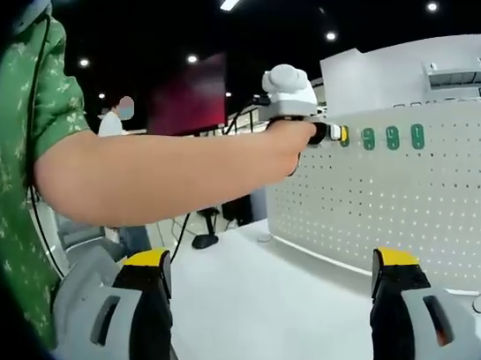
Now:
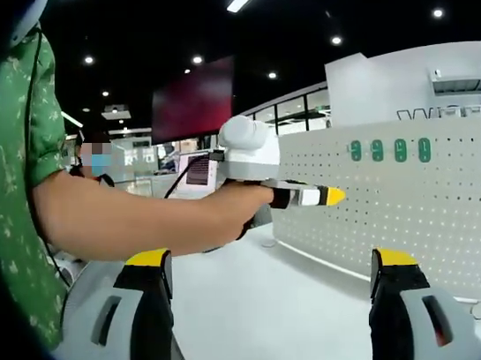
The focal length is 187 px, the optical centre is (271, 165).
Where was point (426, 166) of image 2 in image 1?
[420, 154]
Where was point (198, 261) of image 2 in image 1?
[194, 257]
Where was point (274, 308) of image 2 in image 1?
[270, 302]
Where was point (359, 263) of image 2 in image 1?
[356, 256]
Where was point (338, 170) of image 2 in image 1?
[331, 162]
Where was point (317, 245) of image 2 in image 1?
[312, 239]
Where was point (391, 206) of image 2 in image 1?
[385, 196]
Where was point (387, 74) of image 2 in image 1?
[383, 69]
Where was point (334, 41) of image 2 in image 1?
[328, 36]
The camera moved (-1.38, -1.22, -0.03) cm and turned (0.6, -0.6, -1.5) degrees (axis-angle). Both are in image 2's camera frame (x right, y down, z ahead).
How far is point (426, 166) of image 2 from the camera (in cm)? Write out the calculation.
In image 1: (420, 154)
Lens distortion: too large to triangulate
Estimated depth ≈ 25.4 cm
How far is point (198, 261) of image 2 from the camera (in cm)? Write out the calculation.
In image 1: (194, 257)
Lens distortion: too large to triangulate
Estimated depth ≈ 49.6 cm
